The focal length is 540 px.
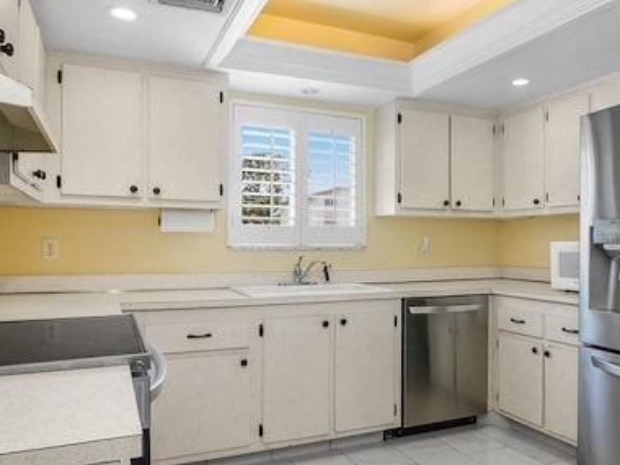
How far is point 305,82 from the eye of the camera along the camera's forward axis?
3.27m

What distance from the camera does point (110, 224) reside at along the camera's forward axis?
3.31 m

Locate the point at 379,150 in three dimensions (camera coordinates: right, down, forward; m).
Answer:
(0.50, -0.58, 3.82)

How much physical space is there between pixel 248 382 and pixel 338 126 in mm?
1841

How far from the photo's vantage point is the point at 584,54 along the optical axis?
2.67m

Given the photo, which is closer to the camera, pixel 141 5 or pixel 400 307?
pixel 141 5

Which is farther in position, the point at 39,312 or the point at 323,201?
the point at 323,201

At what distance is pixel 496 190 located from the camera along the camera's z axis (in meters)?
3.87

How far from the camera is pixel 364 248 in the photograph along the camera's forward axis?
12.6ft

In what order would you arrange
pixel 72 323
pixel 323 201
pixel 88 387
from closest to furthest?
pixel 88 387
pixel 72 323
pixel 323 201

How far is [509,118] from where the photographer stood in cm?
378

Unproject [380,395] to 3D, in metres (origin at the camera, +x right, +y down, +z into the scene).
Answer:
(0.43, 0.98, 3.19)

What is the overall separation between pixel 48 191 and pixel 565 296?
113 inches

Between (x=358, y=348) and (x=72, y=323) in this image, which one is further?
(x=358, y=348)

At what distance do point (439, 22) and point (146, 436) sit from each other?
114 inches

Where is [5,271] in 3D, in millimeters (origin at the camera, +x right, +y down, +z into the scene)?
(-1630, 215, 3116)

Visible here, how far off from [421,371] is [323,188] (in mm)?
1386

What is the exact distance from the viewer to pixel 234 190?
3.53 m

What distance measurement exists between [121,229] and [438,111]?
2194 mm

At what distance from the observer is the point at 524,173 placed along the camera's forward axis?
3612 millimetres

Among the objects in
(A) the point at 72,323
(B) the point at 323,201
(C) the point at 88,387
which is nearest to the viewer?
(C) the point at 88,387

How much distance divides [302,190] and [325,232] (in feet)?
1.08

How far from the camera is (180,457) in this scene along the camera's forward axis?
279cm
